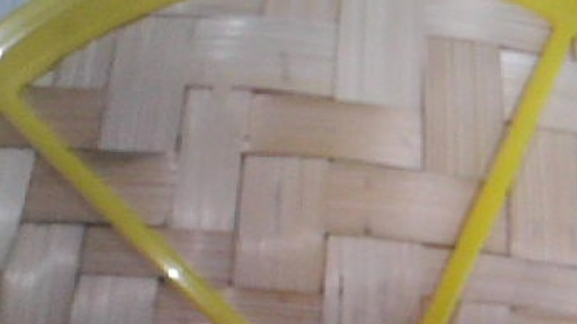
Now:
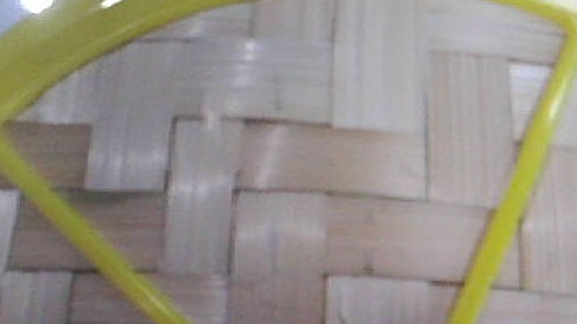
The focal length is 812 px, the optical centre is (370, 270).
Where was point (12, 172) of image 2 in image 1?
moved
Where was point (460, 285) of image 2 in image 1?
moved
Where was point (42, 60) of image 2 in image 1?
moved
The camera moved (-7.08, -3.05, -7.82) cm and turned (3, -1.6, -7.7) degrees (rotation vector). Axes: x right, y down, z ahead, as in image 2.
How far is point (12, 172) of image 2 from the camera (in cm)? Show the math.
Same point in image 1: it moved, so can't triangulate
Estimated depth: about 14.0 cm
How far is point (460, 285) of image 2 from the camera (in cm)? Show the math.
Same point in image 1: it moved, so can't triangulate
Estimated depth: about 13.9 cm
